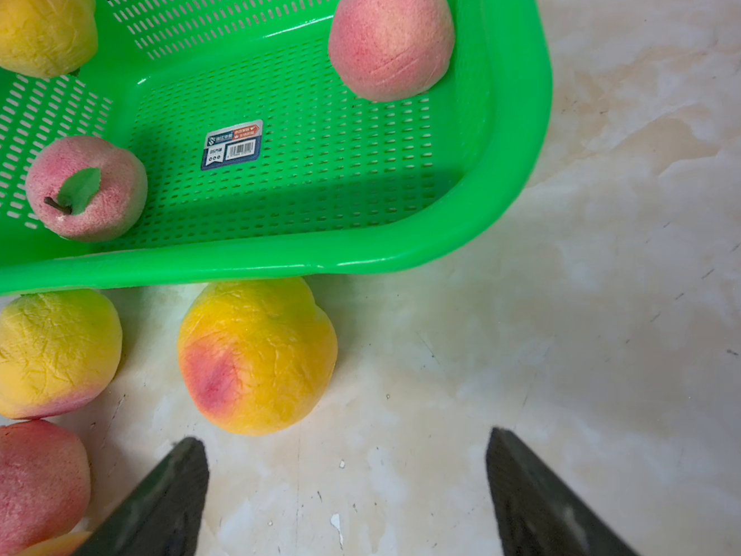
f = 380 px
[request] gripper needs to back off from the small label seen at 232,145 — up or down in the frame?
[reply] down
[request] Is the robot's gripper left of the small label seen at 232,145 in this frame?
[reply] nope
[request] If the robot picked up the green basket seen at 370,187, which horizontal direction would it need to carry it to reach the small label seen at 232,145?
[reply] left
